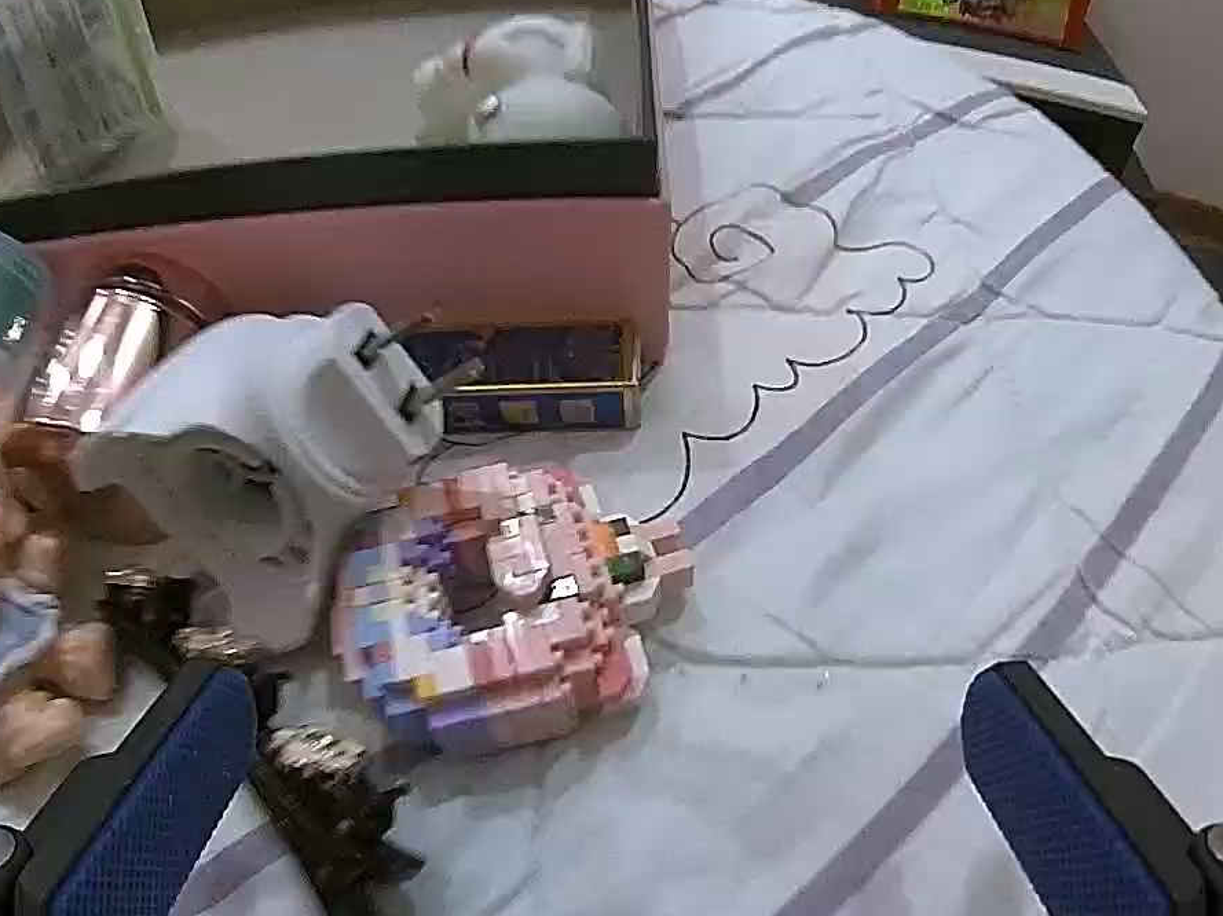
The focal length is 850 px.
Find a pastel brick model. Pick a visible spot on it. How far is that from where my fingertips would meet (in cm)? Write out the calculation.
Where the fingertips would meet: pixel (609, 663), depth ≈ 12.9 cm
Pastel brick model: pixel (493, 600), depth ≈ 14.0 cm
Ahead = object depth − fingertip depth = 14.0 − 12.9 = 1.1 cm
Right of the fingertips ≈ -1.9 cm
Down from the fingertips ≈ -0.8 cm
Total distance = √(ahead² + right² + down²) = √(1.1² + (-1.9)² + (-0.8)²) = 2.3 cm
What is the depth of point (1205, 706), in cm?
13.2
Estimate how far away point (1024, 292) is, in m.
0.210
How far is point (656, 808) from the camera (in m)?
0.132
